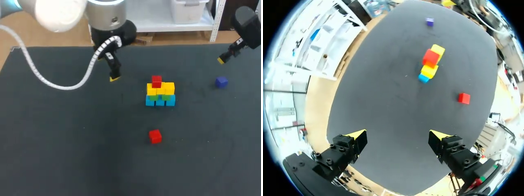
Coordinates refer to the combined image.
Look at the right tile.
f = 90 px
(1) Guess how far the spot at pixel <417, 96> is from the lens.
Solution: 10.9 in
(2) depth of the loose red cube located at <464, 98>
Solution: 8.4 in
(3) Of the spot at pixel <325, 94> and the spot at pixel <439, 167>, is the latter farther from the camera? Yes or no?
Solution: No
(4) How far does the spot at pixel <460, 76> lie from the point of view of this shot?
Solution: 9.5 in
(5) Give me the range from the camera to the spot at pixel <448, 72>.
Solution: 9.9 in
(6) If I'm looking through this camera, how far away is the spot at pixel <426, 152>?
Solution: 10.3 in
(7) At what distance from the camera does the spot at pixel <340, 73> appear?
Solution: 49.4 in
